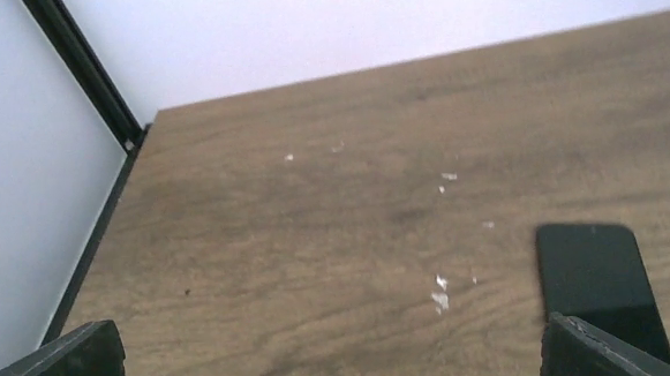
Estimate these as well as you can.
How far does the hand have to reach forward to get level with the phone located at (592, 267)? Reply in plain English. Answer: The forward offset of the phone located at (592, 267) from the gripper's fingertips along the tool axis is 21.3 cm.
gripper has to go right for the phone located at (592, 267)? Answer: Yes.
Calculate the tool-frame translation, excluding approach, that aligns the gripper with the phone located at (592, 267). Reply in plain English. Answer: Aligning the claw with the phone located at (592, 267) in the end effector's frame takes 20.1 cm to the right and 13.2 cm down.
